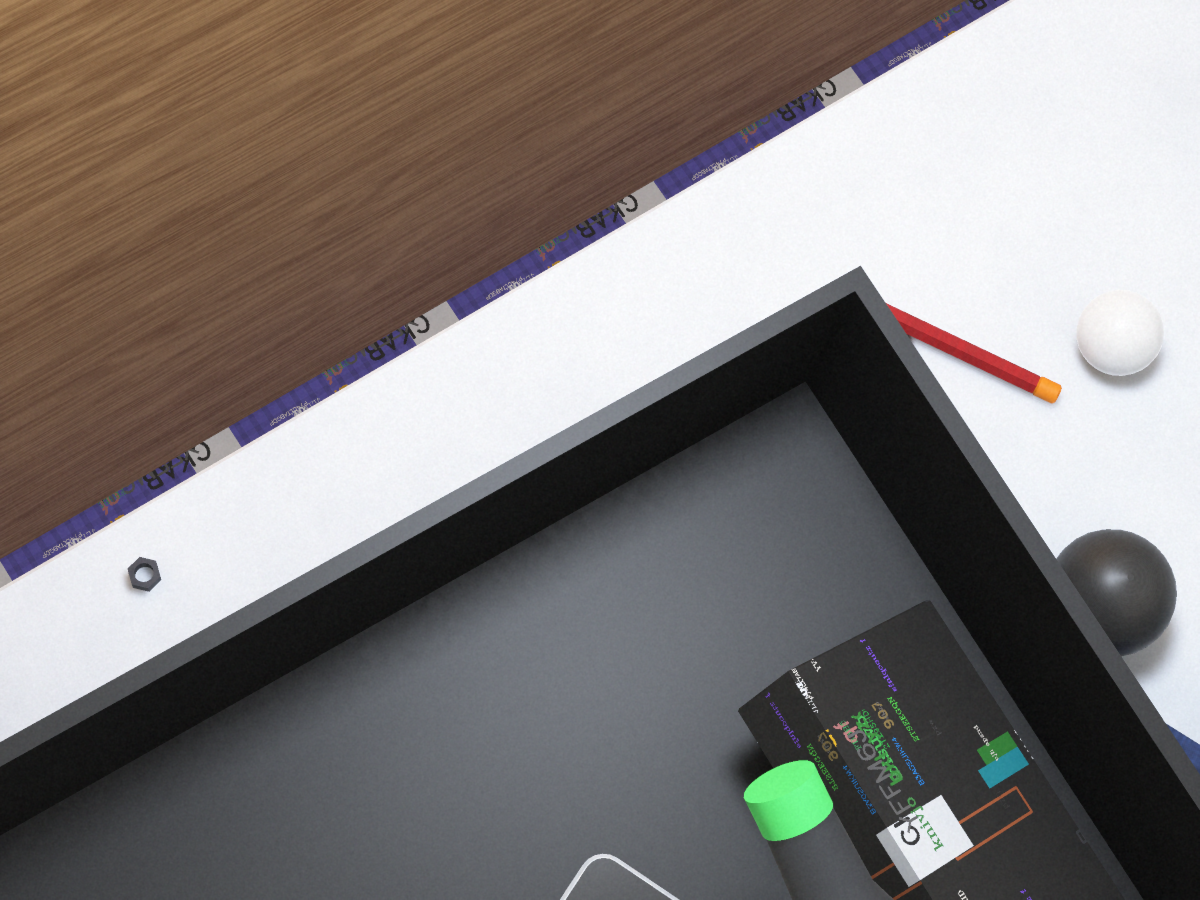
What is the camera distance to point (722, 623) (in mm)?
1081

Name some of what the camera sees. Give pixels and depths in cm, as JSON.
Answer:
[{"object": "nut", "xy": [139, 565], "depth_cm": 106.1}, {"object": "pencil", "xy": [977, 356], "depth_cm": 112.4}]

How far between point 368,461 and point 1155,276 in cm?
38.5

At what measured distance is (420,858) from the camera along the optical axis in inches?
40.83

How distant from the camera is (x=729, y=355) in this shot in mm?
994

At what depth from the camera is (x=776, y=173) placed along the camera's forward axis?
1.152m

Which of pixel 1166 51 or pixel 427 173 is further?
pixel 427 173

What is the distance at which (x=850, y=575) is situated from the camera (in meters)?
1.093

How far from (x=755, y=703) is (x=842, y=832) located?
97 mm

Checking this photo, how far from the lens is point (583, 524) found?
3.571ft

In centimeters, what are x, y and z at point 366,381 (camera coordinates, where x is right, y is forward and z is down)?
(-10.6, 110.2, -3.1)

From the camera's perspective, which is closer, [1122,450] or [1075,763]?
[1075,763]

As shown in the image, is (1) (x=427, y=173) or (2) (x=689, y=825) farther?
(1) (x=427, y=173)

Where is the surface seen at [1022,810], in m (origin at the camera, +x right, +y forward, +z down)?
(0.178, 1.023, 0.152)

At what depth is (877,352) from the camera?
102.0 cm

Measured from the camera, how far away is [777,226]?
45.04 inches

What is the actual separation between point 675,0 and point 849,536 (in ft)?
1.997

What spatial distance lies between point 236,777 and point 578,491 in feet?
0.630
